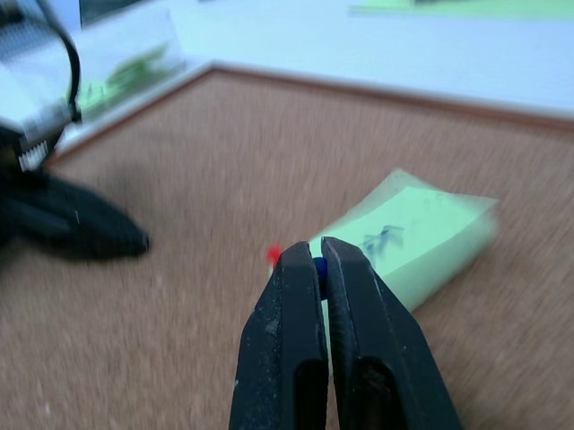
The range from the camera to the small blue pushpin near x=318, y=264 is 0.088 m.
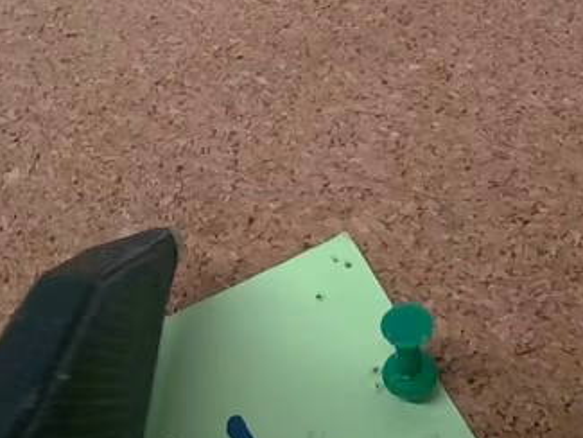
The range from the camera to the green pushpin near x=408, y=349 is 0.088 m.
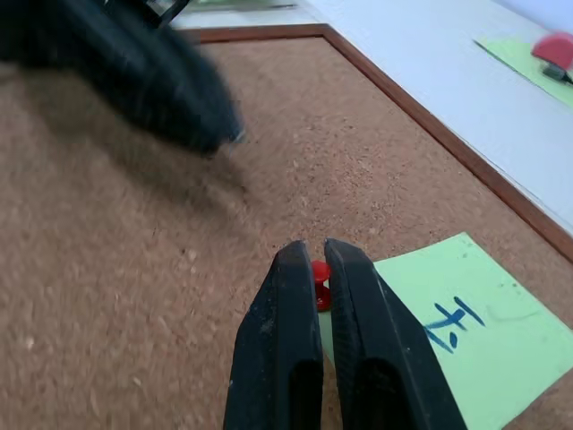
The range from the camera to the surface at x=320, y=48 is 0.283 m.
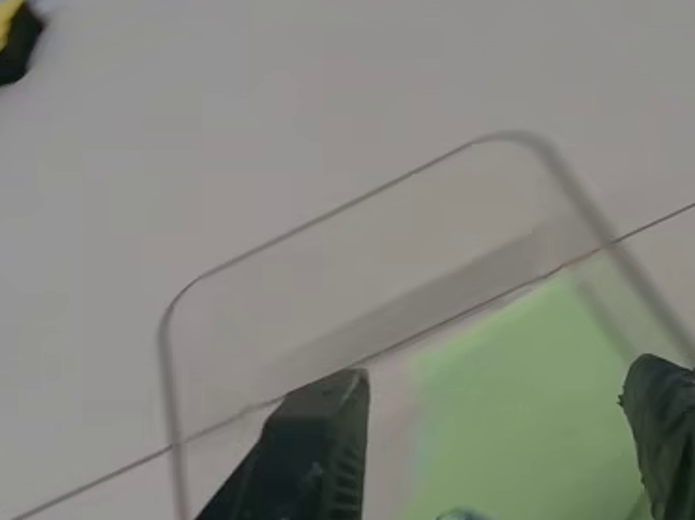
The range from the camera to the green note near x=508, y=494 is 0.174 m.
